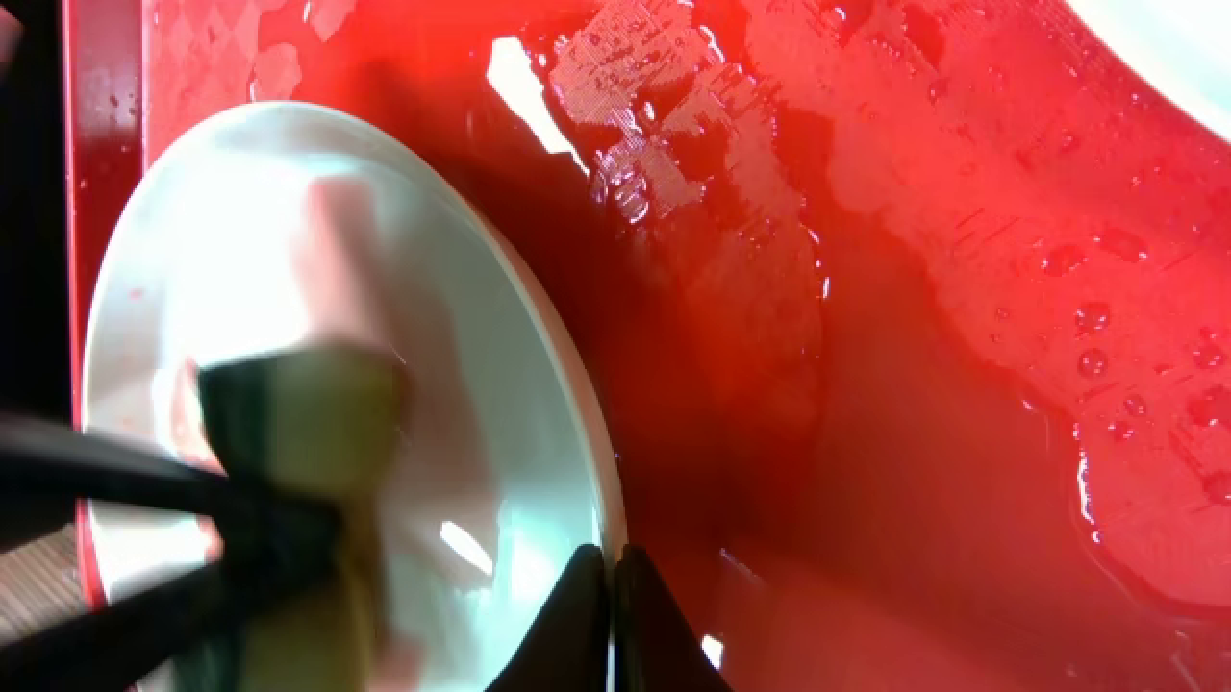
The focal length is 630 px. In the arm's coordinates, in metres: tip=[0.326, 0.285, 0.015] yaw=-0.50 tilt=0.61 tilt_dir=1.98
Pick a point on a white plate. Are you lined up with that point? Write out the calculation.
White plate: at (502, 491)
Going straight down, the gripper lands at: (672, 523)
Gap right in the image ≈ -0.034 m
Gap up in the image ≈ 0.003 m
Image right, in the arm's axes = (cos(yaw), sin(yaw)) = (cos(-0.50), sin(-0.50)) = (0.878, -0.479)
Image up, in the arm's axes = (-sin(yaw), cos(yaw)) = (0.479, 0.878)
Move = gap right × image right + gap up × image up = -0.034 × (0.878, -0.479) + 0.003 × (0.479, 0.878) = (-0.028, 0.019) m
New position = tip + move = (0.326, 0.285) + (-0.028, 0.019) = (0.298, 0.304) m
Distance to move = √((-0.028)² + 0.019²) = 0.034 m
Lined up (within 0.02 m)? 0.034 ≥ 0.02, so no
